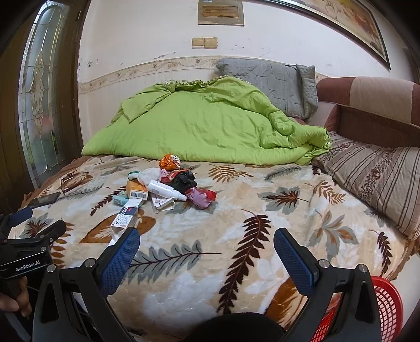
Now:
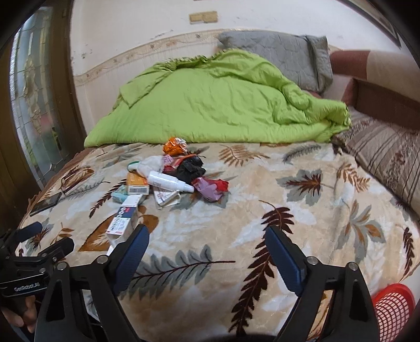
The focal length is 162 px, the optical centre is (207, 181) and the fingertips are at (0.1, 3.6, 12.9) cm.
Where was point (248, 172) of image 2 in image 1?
[233, 187]
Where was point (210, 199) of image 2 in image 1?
[200, 206]
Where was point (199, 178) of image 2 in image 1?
[192, 188]
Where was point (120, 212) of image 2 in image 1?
[123, 211]
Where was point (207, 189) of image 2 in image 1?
[199, 197]
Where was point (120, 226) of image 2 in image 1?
[124, 221]
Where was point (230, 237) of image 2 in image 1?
[216, 235]
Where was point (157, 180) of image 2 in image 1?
[155, 188]
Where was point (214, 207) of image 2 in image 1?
[203, 213]
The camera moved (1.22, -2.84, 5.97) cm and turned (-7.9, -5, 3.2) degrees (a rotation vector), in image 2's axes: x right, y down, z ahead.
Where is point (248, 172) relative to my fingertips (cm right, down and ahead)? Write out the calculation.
Match in image 1: (233, 187)
Lens distortion: small
With the camera's turn undone = (233, 187) rotated by (7.9, 5, -3.2) degrees = (248, 163)
Disparity in y = 163 - 172 = -9 px, too small to triangulate
Depth by eye: about 36.8 cm
Right of the camera: about 9.6 cm
Down from the camera: about -2.1 cm
From the fingertips = (right, down, depth) - fingertips = (9.6, -2.1, 36.8) - (0.1, 3.6, 12.9) = (9.5, -5.7, 23.9) cm
Between the fingers? no
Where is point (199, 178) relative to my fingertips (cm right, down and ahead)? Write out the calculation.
Match in image 1: (192, 188)
Lens distortion: small
With the camera's turn undone = (192, 188) rotated by (7.9, 5, -3.2) degrees = (206, 166)
Disparity in y = 166 - 178 = -12 px
Pixels from centre = 166 - 181 = -15 px
Depth = (focal length * move down - pixels from centre * move ahead) / disparity = (162 * (-2.84) - (-15) * 5.97) / (-12) = (-460.08 - (-89.55)) / (-12) = -370.53 / (-12) = 30.9 cm
Right of the camera = (x - centre x) * depth / focal length = (199 - 207) * 30.9 / 162 = -1.5 cm
Down from the camera = (y - centre y) * depth / focal length = (178 - 181) * 30.9 / 162 = -0.6 cm
From the fingertips = (right, down, depth) - fingertips = (-1.5, -0.6, 30.9) - (0.1, 3.6, 12.9) = (-1.6, -4.2, 18.0) cm
Between the fingers? no
